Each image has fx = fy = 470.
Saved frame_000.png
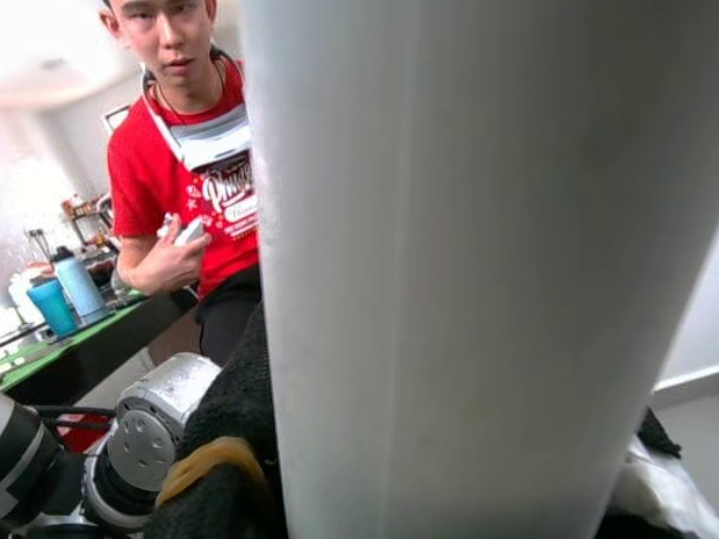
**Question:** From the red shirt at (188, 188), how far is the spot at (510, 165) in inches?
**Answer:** 38.3

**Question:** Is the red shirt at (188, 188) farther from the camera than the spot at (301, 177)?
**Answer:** Yes

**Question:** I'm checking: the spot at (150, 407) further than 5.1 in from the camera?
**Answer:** Yes

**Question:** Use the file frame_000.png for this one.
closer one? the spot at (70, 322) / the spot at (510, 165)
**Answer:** spot at (510, 165)

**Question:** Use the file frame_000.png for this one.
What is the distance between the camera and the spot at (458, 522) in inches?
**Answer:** 2.6

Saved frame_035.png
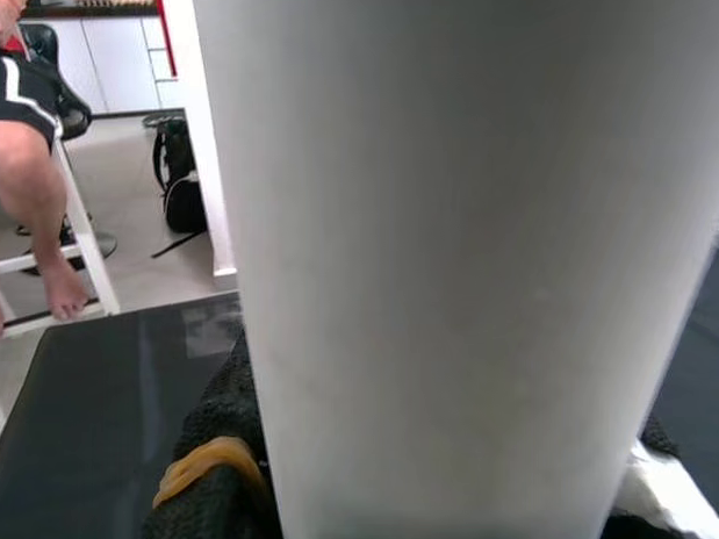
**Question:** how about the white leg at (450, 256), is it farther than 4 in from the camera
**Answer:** No

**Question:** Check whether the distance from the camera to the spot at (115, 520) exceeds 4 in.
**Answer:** Yes

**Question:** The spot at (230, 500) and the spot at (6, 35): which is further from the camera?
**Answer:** spot at (6, 35)

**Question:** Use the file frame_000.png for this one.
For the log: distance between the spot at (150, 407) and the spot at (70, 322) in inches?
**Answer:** 34.8

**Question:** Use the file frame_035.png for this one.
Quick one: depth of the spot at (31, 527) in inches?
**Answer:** 7.3

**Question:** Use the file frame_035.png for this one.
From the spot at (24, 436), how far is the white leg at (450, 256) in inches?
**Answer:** 9.9

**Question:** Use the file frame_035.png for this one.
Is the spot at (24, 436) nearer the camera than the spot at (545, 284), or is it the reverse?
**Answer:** spot at (545, 284)

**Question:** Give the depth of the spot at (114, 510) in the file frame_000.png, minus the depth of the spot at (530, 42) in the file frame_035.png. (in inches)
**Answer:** 9.5

